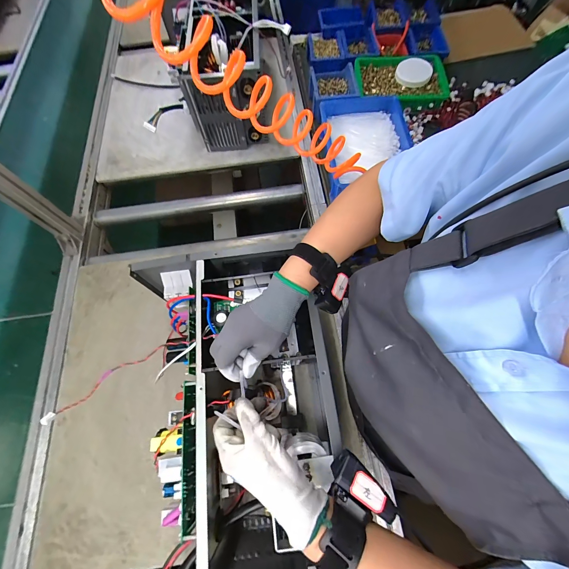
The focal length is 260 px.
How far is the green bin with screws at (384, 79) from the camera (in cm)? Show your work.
Endpoints: (357, 83), (448, 80)
Physical size ≈ 27.8 cm
Apparent size = √((448 - 357)² + (83 - 80)²) = 91 px
Distance from the camera = focal length · physical size / apparent size = 260 · 27.8 / 91 = 79.4 cm
